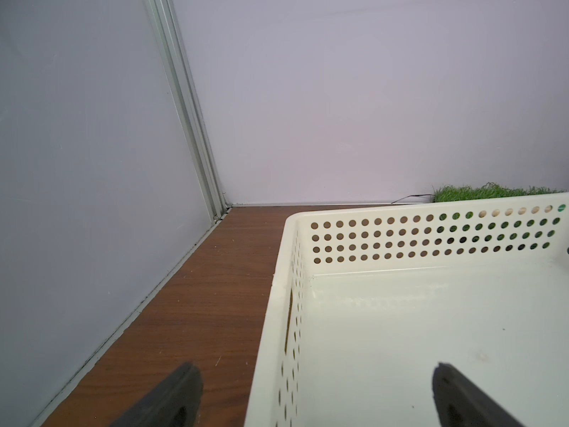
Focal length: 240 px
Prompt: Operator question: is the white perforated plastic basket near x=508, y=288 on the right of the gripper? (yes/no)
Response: Yes.

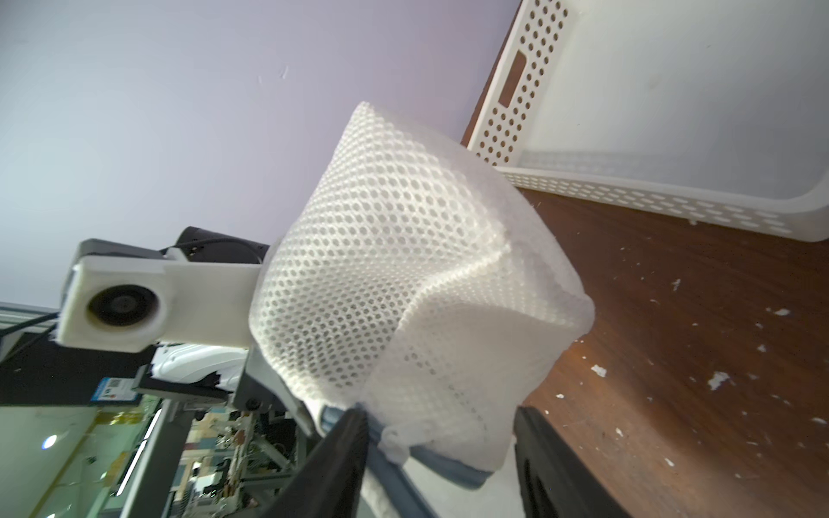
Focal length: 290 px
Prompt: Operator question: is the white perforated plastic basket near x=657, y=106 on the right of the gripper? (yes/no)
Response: Yes.

